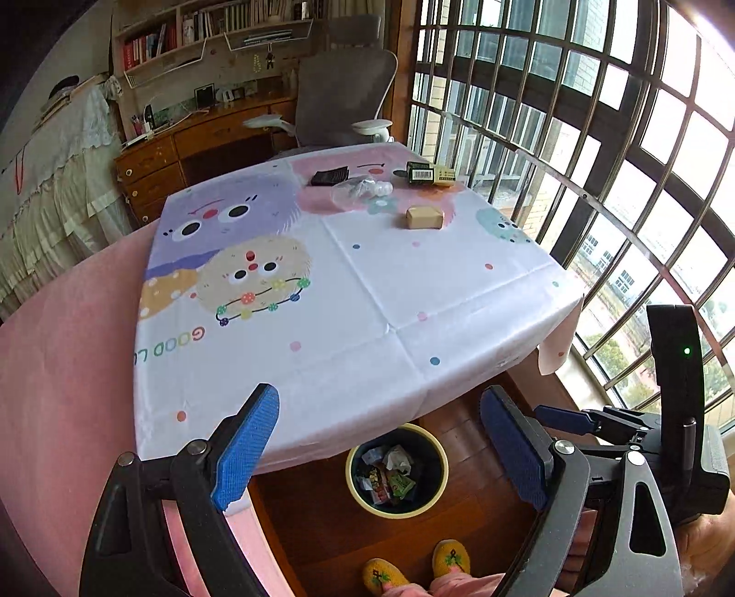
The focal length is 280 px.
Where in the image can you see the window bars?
(573,137)

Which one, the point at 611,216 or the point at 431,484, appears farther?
the point at 431,484

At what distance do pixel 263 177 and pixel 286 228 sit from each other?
0.243 metres

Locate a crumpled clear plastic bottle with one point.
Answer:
(361, 189)

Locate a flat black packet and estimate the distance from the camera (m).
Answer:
(330, 177), 0.559 m

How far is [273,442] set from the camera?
0.251m

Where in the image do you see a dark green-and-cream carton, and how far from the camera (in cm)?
(429, 173), 52.1 cm

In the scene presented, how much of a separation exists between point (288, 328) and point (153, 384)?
0.661ft

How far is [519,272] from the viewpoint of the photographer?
422mm

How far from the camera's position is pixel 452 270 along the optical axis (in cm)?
41.1

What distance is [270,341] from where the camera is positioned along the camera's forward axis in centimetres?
32.1

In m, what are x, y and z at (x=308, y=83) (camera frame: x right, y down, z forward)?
(-0.316, -1.060, 0.946)

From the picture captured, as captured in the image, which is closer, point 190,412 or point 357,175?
point 190,412

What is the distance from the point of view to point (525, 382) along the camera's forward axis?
0.889 meters

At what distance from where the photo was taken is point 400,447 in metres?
0.764

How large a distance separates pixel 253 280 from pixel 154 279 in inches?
8.19

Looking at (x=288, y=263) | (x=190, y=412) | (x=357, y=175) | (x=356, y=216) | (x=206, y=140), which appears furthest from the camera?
(x=206, y=140)

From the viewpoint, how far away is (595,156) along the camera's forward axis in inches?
17.80

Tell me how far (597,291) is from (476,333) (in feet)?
1.898

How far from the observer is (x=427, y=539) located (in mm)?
693

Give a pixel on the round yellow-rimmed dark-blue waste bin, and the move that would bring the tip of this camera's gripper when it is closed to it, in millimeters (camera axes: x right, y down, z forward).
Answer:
[352,464], offset (-62, 339, 501)

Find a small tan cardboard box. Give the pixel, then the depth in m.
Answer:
[424,216], 0.449 m

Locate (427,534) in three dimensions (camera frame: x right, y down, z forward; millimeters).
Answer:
(163, 718, 706)
